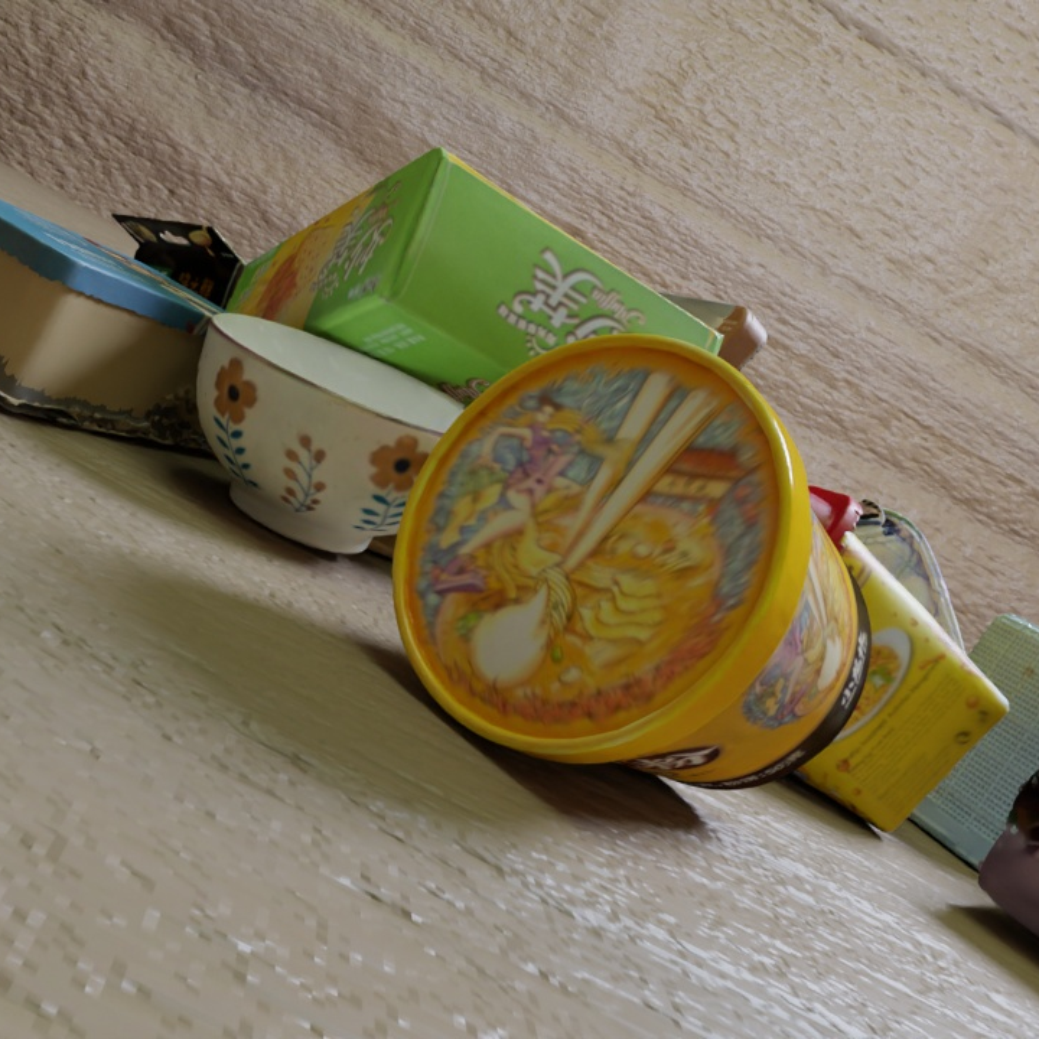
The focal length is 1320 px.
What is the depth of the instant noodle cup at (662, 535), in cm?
39.2
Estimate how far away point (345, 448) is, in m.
0.458
